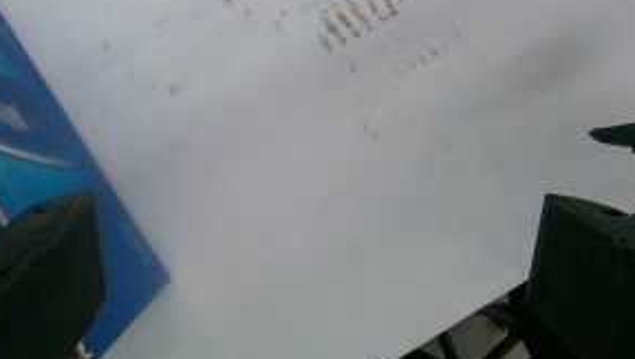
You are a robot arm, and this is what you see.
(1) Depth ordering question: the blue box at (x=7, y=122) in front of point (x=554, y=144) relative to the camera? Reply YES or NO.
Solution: YES
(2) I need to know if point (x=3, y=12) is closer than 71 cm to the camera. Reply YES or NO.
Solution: YES
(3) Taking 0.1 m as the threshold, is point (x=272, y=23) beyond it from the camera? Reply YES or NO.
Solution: YES
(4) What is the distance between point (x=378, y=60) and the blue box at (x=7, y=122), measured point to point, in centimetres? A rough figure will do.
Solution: Somewhere around 25 cm.
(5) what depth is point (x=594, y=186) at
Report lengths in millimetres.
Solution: 385 mm from the camera.
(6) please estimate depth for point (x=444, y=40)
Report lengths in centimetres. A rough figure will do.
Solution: Roughly 37 cm.
